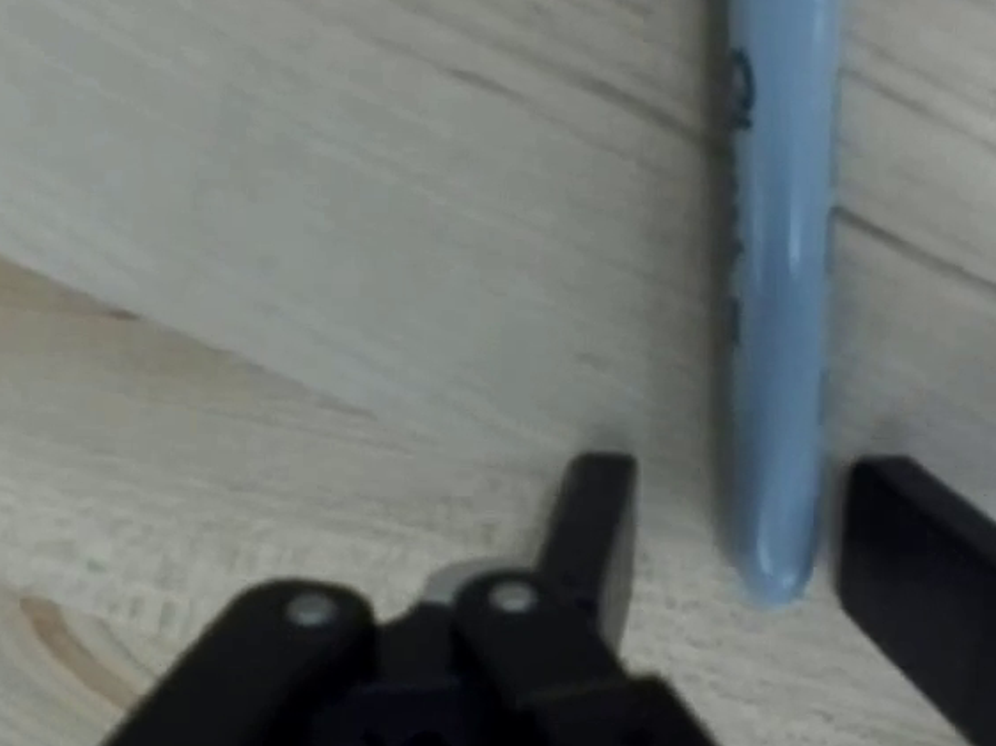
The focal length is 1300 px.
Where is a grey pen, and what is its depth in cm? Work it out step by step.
Location: (782, 204)
Endpoints: (732, 178), (833, 181)
Size in the image = √((833 − 732)² + (181 − 178)²) = 101 px
Actual size ≈ 1.1 cm
Depth = focal length × actual size ÷ size in the image = 1300 × 1.1 ÷ 101 = 14.2 cm
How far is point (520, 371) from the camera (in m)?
0.161
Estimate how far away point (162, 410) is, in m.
0.163
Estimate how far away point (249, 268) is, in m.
0.157
